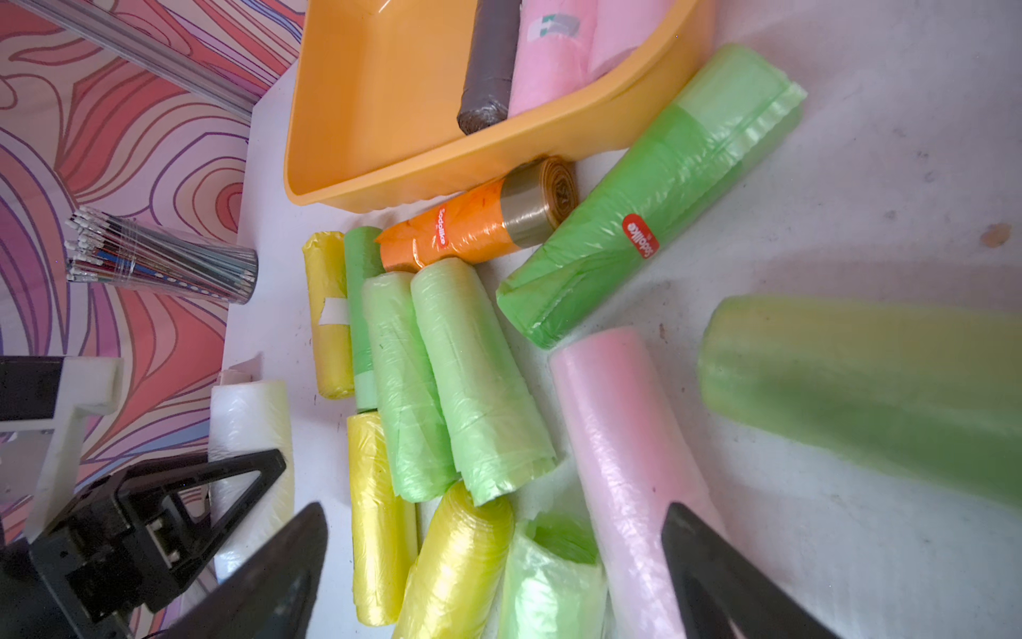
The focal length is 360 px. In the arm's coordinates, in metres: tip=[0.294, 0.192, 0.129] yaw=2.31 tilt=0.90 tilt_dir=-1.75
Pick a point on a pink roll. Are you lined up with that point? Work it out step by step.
Pink roll: pixel (618, 442)
Where the gripper would land, going straight down: (603, 478)
Gap right in the image ≈ 0.008 m
Gap up in the image ≈ 0.015 m
Image right, in the arm's axes = (cos(yaw), sin(yaw)) = (cos(2.31), sin(2.31)) = (-0.674, 0.739)
Image up, in the arm's axes = (-sin(yaw), cos(yaw)) = (-0.739, -0.674)
Move = gap right × image right + gap up × image up = 0.008 × (-0.674, 0.739) + 0.015 × (-0.739, -0.674) = (-0.016, -0.004) m
Goal = tip + move = (0.294, 0.192) + (-0.016, -0.004) = (0.278, 0.188) m
Length of the move = √((-0.016)² + (-0.004)²) = 0.016 m
Lined up (within 0.02 m)? 0.016 < 0.02, so yes
